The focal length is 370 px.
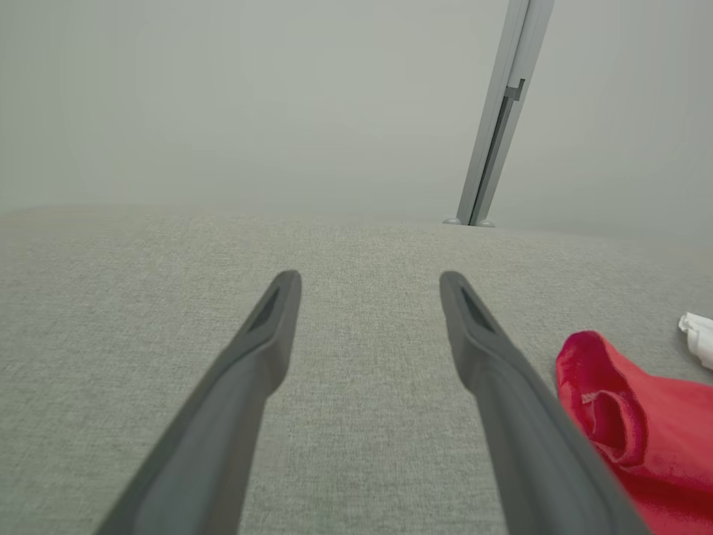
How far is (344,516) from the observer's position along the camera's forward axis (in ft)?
0.51

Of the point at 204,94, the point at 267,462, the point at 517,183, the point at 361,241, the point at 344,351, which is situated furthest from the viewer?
the point at 517,183

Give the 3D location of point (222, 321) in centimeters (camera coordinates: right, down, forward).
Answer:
(-8.7, 3.5, 24.4)

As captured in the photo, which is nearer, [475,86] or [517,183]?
[475,86]

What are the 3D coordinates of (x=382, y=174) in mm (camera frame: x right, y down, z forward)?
(47, -170, 661)

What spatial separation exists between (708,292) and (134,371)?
0.47 meters

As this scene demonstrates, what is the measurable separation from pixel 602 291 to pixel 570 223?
0.48 m

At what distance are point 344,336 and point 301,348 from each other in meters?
0.03

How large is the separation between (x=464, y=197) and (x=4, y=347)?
0.65m

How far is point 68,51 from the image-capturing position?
0.56m

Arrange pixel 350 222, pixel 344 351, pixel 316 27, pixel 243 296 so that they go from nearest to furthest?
pixel 344 351 → pixel 243 296 → pixel 350 222 → pixel 316 27

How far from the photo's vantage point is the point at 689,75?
1.783 feet

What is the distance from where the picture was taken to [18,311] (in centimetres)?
24.5

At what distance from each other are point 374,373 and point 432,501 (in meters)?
0.07

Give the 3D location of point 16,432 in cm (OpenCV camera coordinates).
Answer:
(-16.1, 7.8, 17.7)

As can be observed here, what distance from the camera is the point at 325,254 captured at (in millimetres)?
324

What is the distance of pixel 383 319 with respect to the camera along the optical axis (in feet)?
0.83

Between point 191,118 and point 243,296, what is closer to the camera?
point 243,296

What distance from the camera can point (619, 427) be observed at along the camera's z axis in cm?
16.1

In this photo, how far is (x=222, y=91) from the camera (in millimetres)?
591

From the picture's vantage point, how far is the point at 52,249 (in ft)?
1.02

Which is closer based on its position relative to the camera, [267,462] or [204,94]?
[267,462]

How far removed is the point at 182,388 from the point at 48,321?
11.2 centimetres
